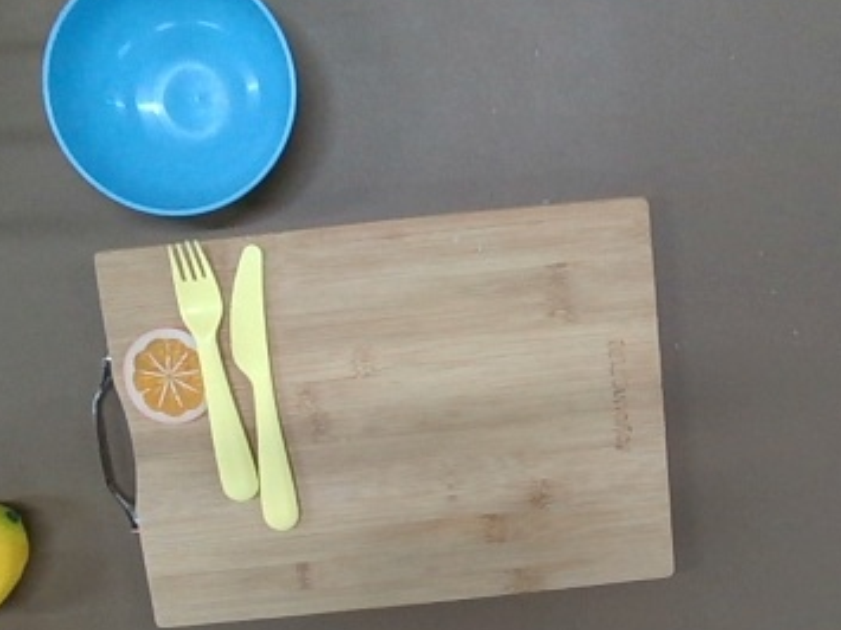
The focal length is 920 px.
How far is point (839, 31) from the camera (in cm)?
54.5
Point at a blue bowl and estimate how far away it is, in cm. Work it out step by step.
Pixel: (169, 60)
Edge pixels: (43, 85), (294, 85)
Apparent size = 294 - 43 = 251 px
Actual size ≈ 13.2 cm
Depth = focal length * actual size / apparent size = 920 * 13.2 / 251 = 48.4 cm
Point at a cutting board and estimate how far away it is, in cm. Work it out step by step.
Pixel: (467, 356)
Edge pixels: (130, 438), (658, 388)
Apparent size = sqrt((658 - 130)^2 + (438 - 388)^2) = 530 px
Actual size ≈ 32.2 cm
Depth = focal length * actual size / apparent size = 920 * 32.2 / 530 = 55.9 cm
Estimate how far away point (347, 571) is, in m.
0.572
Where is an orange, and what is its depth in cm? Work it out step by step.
Pixel: (162, 368)
Edge pixels: (156, 331), (168, 422)
Apparent size = sqrt((168 - 156)^2 + (422 - 331)^2) = 92 px
Actual size ≈ 5.5 cm
Depth = focal length * actual size / apparent size = 920 * 5.5 / 92 = 55.0 cm
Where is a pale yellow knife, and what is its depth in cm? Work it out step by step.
Pixel: (247, 309)
Edge pixels: (239, 255), (279, 530)
Apparent size = sqrt((279 - 239)^2 + (530 - 255)^2) = 278 px
Actual size ≈ 16.8 cm
Depth = focal length * actual size / apparent size = 920 * 16.8 / 278 = 55.6 cm
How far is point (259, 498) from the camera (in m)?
0.561
